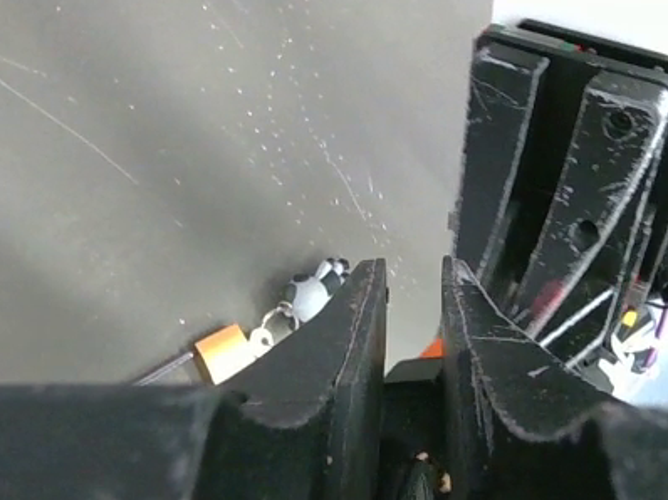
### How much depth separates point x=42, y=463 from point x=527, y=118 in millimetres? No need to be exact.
Close to 147 millimetres.

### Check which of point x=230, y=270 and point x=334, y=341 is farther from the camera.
It's point x=230, y=270.

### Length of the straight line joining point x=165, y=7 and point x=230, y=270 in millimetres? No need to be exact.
It's about 167 millimetres.

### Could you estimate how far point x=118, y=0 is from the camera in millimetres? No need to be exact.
Depth: 385 millimetres.

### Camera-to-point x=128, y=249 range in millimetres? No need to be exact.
Roughly 356 millimetres from the viewpoint.

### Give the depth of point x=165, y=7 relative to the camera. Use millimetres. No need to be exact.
About 403 millimetres from the camera.

